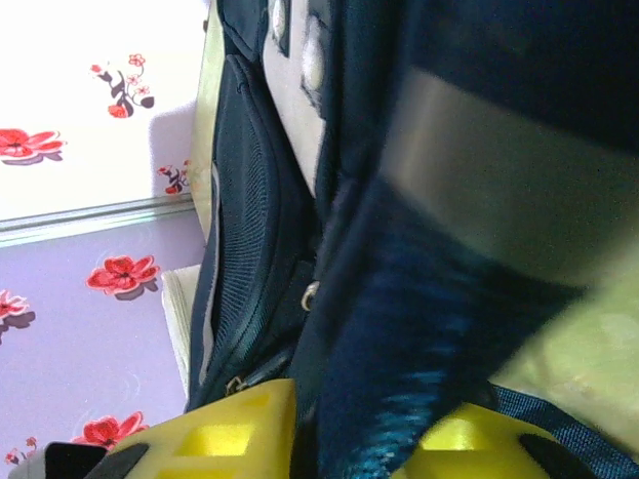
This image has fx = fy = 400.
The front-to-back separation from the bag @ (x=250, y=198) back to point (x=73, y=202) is 500mm.
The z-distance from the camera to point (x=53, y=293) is 676mm.
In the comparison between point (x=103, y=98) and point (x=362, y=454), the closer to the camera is point (x=362, y=454).
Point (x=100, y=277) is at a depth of 712mm.
